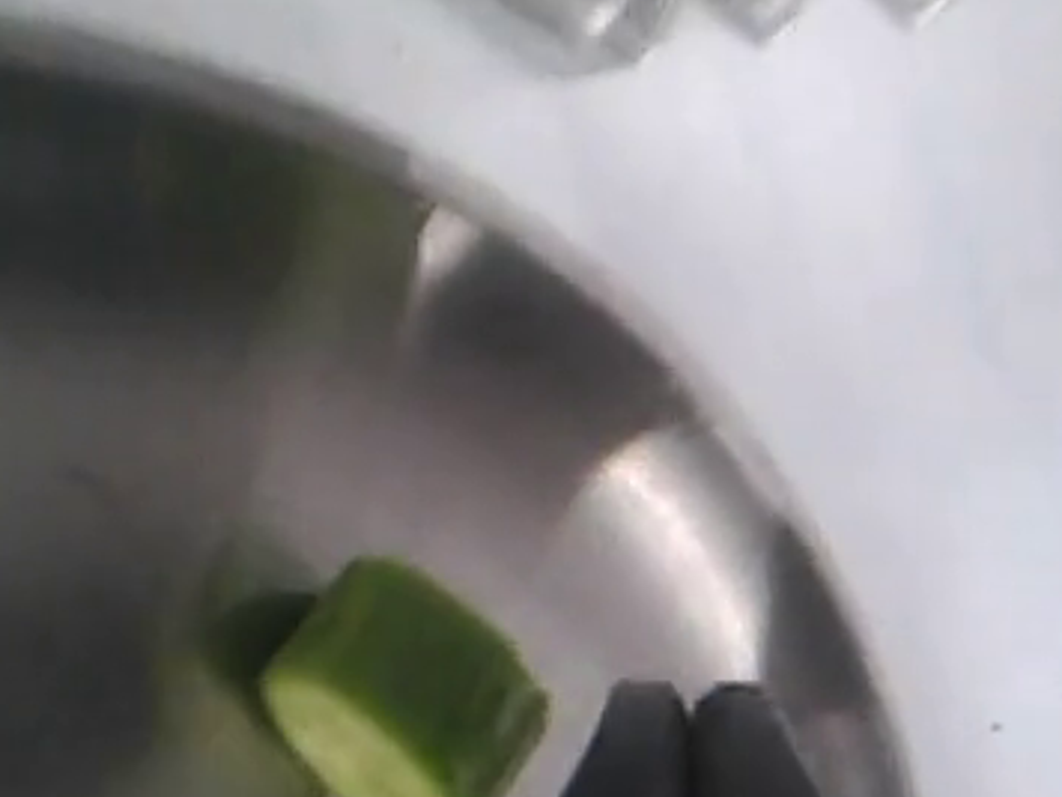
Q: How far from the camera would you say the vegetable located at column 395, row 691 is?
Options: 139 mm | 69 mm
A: 139 mm
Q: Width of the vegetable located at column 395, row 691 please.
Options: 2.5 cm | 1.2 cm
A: 2.5 cm
